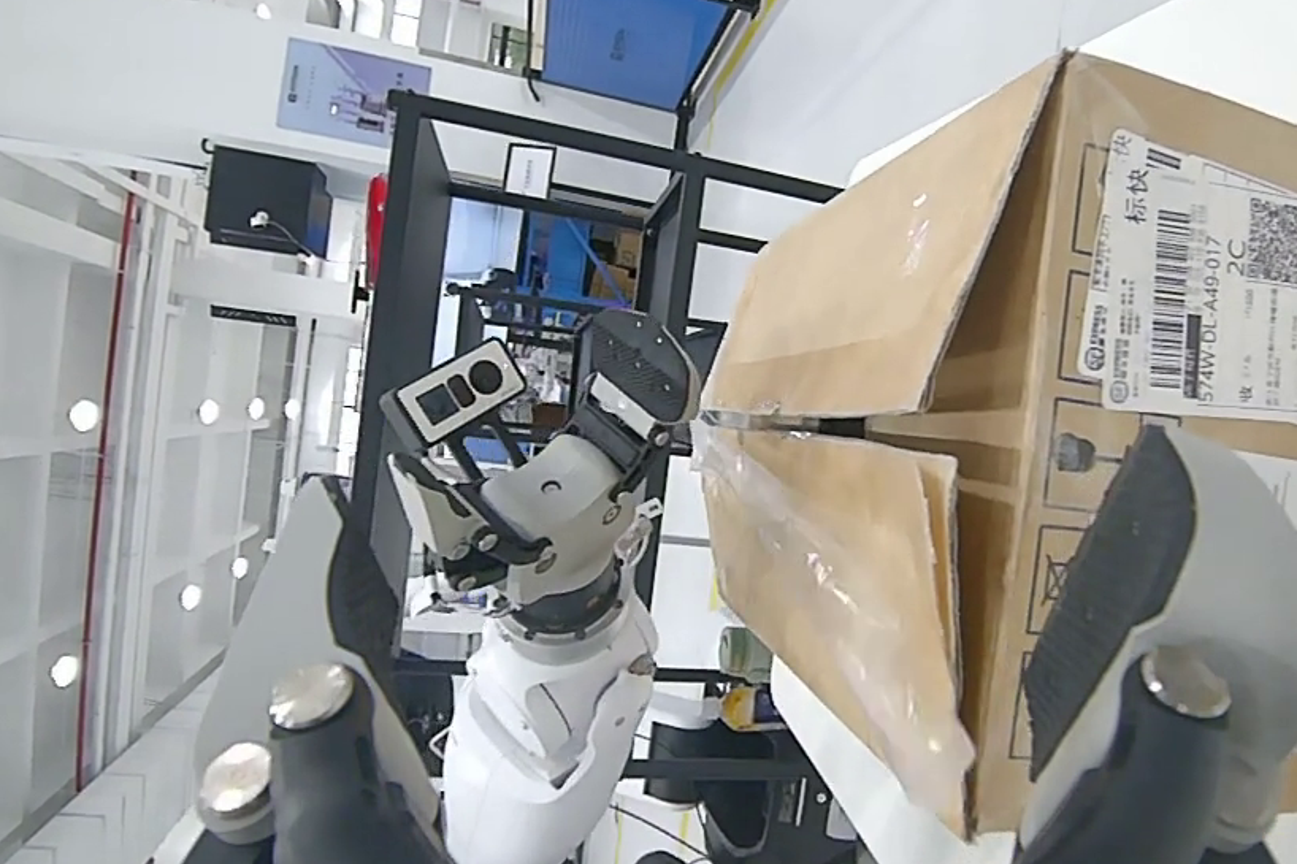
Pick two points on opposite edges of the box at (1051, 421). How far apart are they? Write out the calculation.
Actual size ≈ 23.2 cm
Edges: (1001, 828), (1097, 61)
Size in pixels = sqrt((1097 - 1001)^2 + (828 - 61)^2) = 773 px
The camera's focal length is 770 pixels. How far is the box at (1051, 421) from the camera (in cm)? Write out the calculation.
Distance from the camera = focal length * actual size / size in pixels = 770 * 23.2 / 773 = 23.1 cm
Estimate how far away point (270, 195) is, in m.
3.81
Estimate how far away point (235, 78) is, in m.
3.64
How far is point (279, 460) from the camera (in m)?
5.32
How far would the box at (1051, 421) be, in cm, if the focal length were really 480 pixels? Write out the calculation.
Distance from the camera = focal length * actual size / size in pixels = 480 * 23.2 / 773 = 14.4 cm
